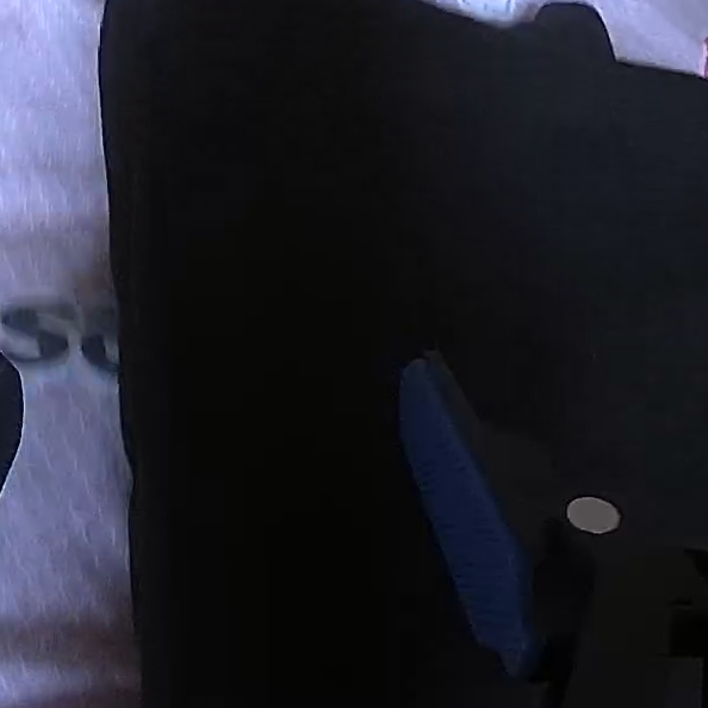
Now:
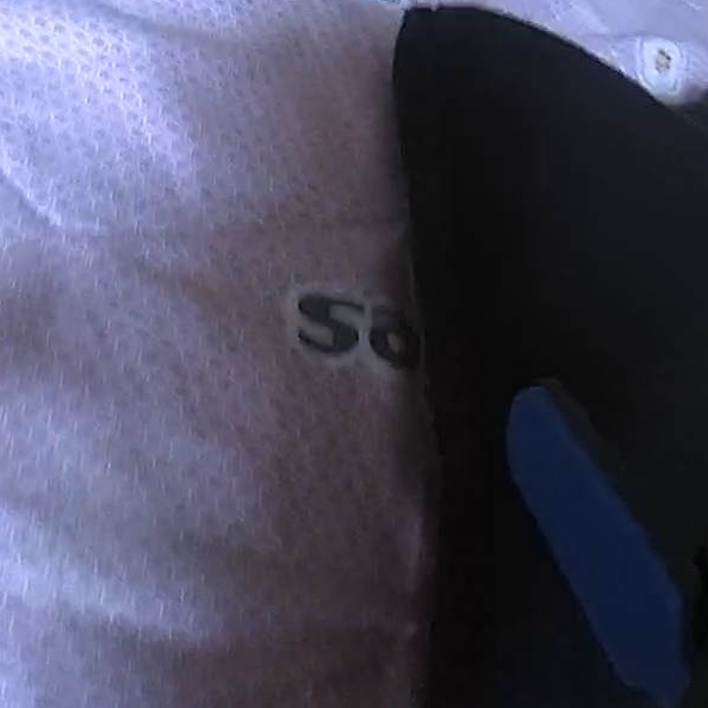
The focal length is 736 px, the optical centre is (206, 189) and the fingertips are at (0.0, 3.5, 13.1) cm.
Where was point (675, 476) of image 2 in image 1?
[517, 440]
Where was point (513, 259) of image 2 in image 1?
[242, 236]
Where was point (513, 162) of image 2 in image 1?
[245, 122]
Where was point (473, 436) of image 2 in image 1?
[177, 441]
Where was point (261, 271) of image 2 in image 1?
out of view
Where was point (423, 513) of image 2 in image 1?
[128, 544]
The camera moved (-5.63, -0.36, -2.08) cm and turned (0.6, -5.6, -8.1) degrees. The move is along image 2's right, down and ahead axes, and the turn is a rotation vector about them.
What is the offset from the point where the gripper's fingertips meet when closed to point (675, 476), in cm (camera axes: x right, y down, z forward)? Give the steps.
Same point in image 1: (517, 440)
Lens distortion: too large to triangulate
Estimated depth ≈ 14.8 cm
Right of the camera ≈ 11.9 cm
Down from the camera ≈ 7.3 cm
From the fingertips = (right, down, depth) − fingertips = (11.9, 7.3, 14.8) − (0.0, 3.5, 13.1) = (11.9, 3.8, 1.7) cm
Between the fingers? no
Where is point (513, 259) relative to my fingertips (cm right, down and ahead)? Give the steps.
Same point in image 1: (242, 236)
Lens distortion: too large to triangulate
Estimated depth ≈ 17.5 cm
Right of the camera ≈ 7.8 cm
Down from the camera ≈ 1.8 cm
From the fingertips = (right, down, depth) − fingertips = (7.8, 1.8, 17.5) − (0.0, 3.5, 13.1) = (7.8, -1.7, 4.4) cm
Between the fingers? no
